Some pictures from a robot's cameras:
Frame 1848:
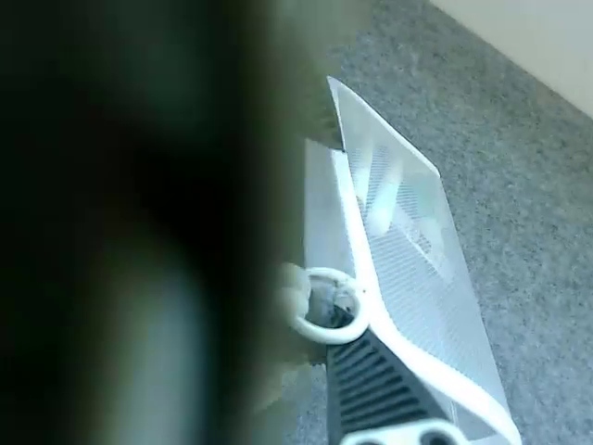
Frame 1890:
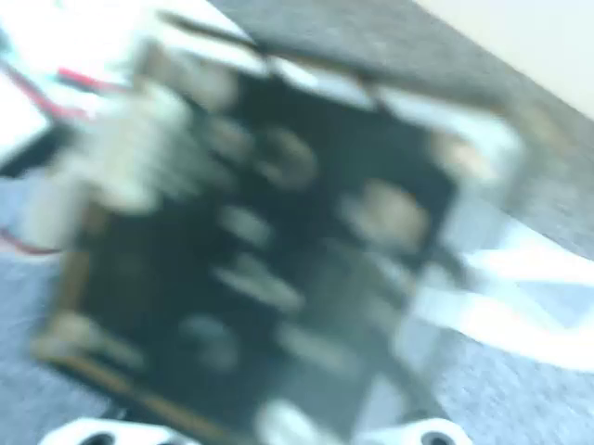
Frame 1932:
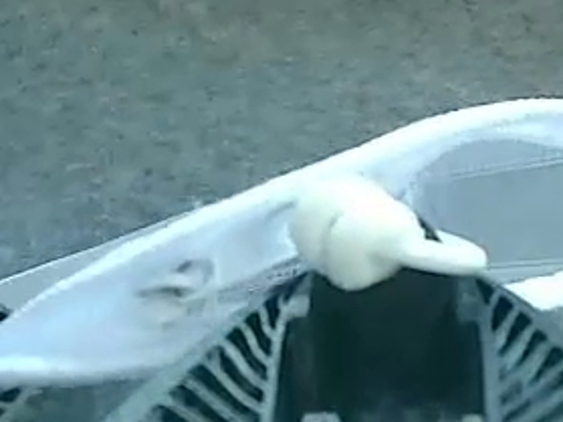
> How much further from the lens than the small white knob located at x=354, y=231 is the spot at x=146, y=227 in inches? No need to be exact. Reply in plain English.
by 10 inches
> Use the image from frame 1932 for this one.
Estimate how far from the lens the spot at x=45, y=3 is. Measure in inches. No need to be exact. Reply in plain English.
Maybe 18 inches.
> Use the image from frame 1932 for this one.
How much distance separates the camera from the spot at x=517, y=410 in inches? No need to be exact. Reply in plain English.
It's about 4 inches away.
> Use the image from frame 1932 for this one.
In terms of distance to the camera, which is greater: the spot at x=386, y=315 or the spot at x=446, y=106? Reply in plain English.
The spot at x=446, y=106, I'd say.
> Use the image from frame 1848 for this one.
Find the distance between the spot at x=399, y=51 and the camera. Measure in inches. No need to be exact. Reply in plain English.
16 inches from the camera.
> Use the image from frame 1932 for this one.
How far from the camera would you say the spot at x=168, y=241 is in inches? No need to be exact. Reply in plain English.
It's 6 inches away.
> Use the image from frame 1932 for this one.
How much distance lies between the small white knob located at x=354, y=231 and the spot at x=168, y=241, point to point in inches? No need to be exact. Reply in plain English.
Roughly 2 inches in a straight line.
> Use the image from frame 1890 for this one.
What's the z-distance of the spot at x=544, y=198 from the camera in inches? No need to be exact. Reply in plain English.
Looks like 15 inches.
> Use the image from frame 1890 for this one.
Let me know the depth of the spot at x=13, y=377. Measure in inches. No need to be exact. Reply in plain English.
It's 8 inches away.
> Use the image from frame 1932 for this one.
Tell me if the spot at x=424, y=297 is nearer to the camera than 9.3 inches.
Yes.
